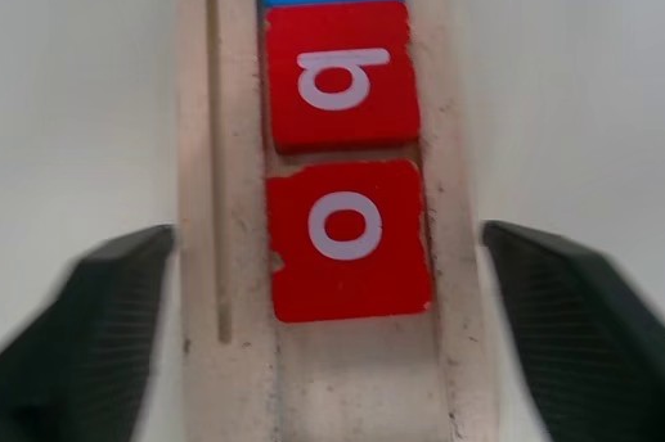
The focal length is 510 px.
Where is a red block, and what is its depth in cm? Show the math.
Pixel: (344, 220)
Endpoints: (342, 163), (353, 318)
Span in pixels = sqrt((353 - 342)^2 + (318 - 163)^2) = 155 px
Physical span: about 2.9 cm
Distance = focal length * physical span / span in pixels = 510 * 2.9 / 155 = 9.5 cm
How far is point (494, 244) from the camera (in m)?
0.096
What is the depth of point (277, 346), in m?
0.098
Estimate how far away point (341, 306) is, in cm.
9.2
